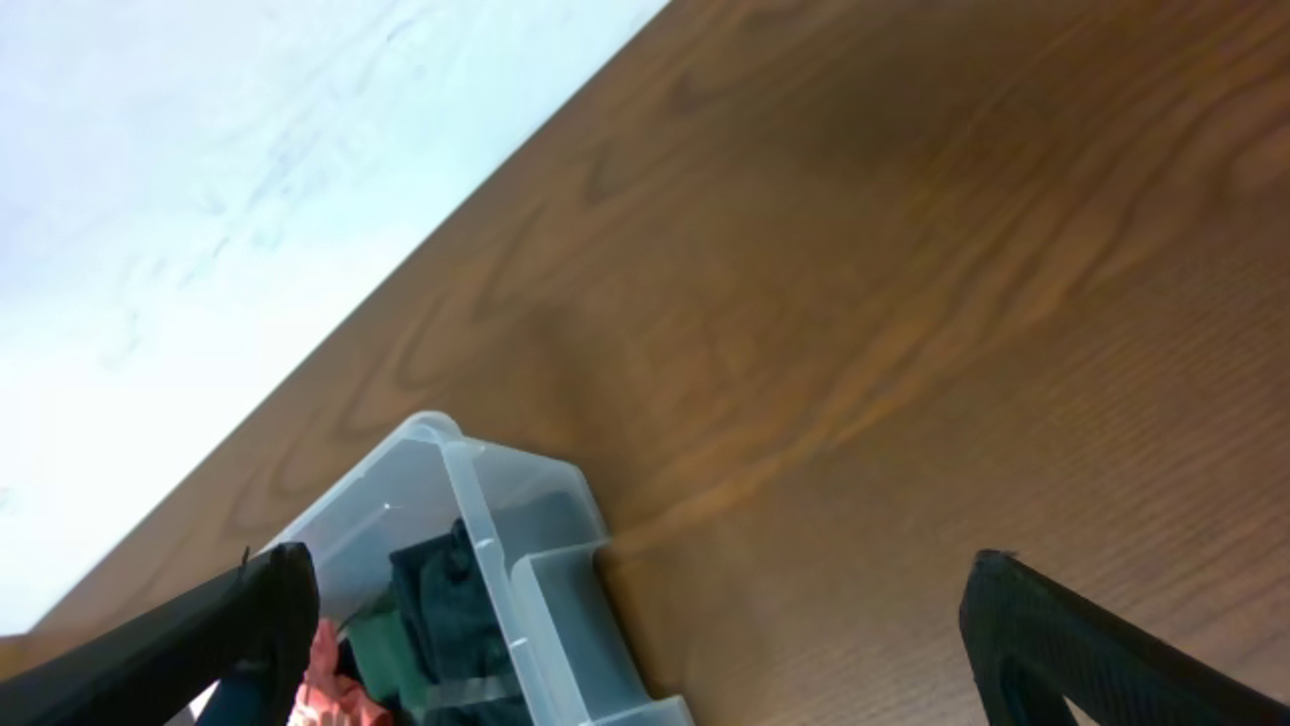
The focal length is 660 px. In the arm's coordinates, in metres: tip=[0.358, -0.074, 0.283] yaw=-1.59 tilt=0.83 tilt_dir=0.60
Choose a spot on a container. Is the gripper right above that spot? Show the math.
Container: pixel (523, 545)
Going straight down, the gripper lands at: (944, 532)
Error right in the image ≈ -0.201 m
Error up in the image ≈ -0.009 m
Image right, in the arm's axes = (cos(yaw), sin(yaw)) = (cos(-1.59), sin(-1.59)) = (-0.019, -1.000)
Image up, in the arm's axes = (-sin(yaw), cos(yaw)) = (1.000, -0.019)
Move = error right × image right + error up × image up = -0.201 × (-0.019, -1.000) + (-0.009) × (1.000, -0.019) = (-0.005, 0.201) m
Target = tip + move = (0.358, -0.074) + (-0.005, 0.201) = (0.353, 0.127) m
Length of the move = √((-0.005)² + 0.201²) = 0.201 m
Lined up (within 0.02 m)? 0.201 ≥ 0.02, so no
